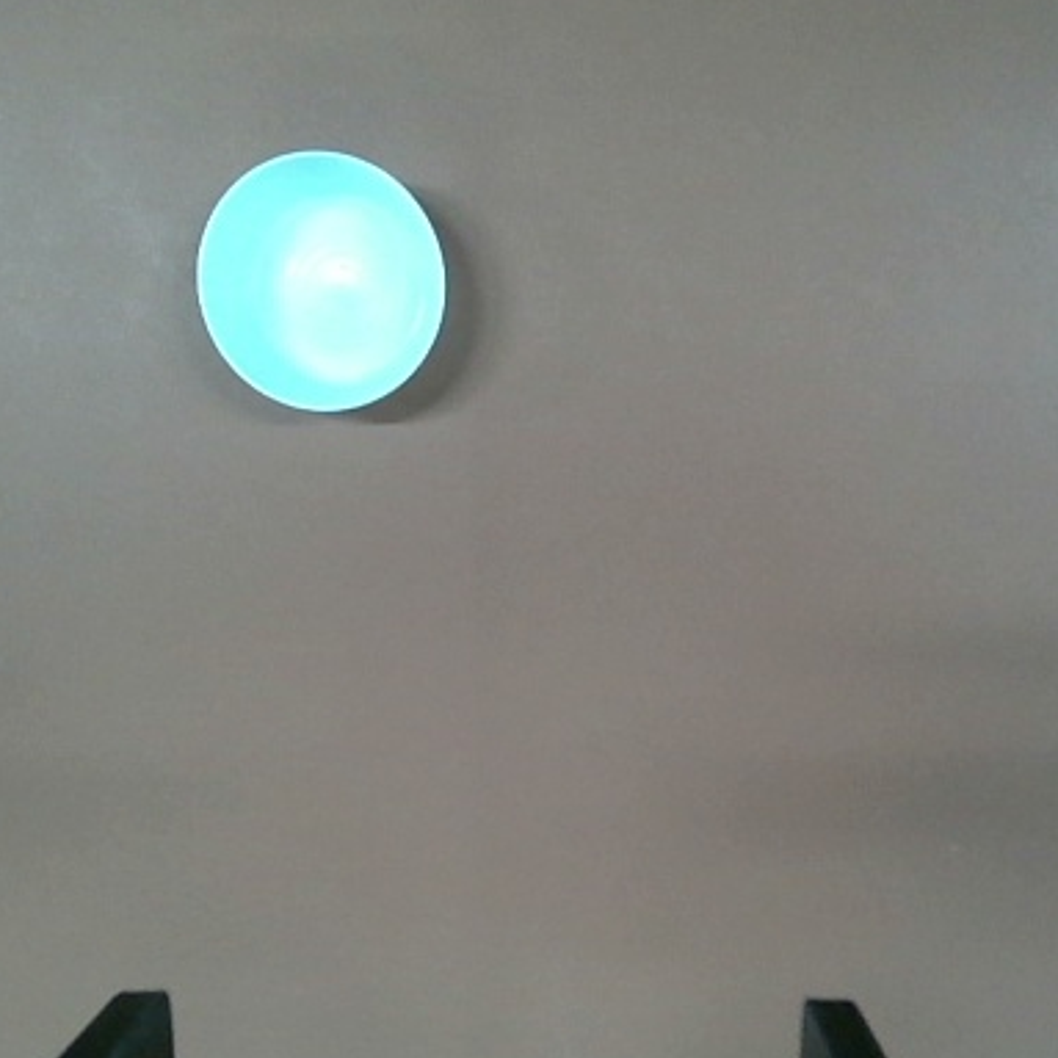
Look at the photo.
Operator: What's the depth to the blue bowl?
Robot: about 54.3 centimetres
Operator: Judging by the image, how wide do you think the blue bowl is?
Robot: about 12.1 centimetres
